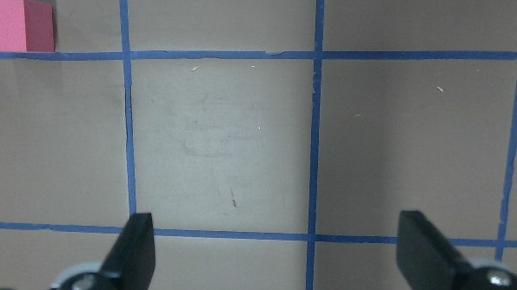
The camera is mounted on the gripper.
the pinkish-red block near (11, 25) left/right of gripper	left
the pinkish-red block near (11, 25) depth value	460 mm
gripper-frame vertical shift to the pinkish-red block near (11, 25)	81 mm up
